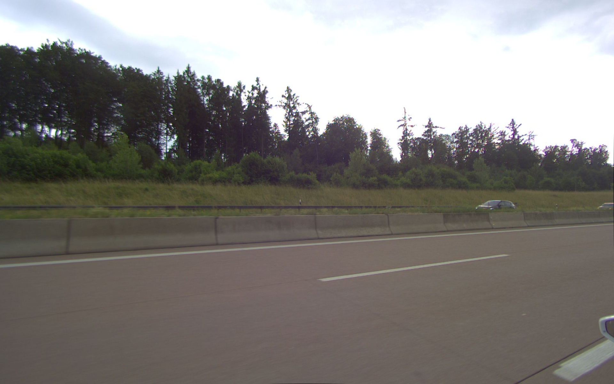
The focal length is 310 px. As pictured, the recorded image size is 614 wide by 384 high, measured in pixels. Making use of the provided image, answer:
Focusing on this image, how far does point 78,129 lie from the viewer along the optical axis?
69920mm

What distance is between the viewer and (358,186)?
47.0m

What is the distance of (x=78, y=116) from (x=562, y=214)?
83.5m

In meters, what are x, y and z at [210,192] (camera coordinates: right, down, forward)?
(-10.46, -0.22, 33.26)

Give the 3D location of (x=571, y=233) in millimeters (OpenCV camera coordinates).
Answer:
(11372, 1612, 13648)

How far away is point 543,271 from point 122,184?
3344cm

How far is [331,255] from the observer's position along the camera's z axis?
7642 mm

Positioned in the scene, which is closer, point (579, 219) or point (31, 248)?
point (31, 248)

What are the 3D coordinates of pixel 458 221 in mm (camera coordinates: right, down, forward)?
(7236, 1288, 15272)

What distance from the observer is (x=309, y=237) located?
10.5m

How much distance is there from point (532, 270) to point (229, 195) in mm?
30347

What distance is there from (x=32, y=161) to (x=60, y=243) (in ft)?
93.7

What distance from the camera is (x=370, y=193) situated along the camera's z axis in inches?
1770

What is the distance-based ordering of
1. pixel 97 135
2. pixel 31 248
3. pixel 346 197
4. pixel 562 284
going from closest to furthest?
1. pixel 562 284
2. pixel 31 248
3. pixel 346 197
4. pixel 97 135

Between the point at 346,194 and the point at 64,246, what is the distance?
119ft

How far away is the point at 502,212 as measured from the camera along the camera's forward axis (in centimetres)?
1738

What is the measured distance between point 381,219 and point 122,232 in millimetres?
9098

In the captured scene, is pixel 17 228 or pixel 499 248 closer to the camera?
pixel 17 228

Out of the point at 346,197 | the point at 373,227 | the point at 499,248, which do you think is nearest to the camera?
the point at 499,248

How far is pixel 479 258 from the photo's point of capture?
25.1 ft

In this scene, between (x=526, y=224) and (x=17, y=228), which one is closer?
(x=17, y=228)

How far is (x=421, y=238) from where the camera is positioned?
10810mm

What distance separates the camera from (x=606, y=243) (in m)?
10.7
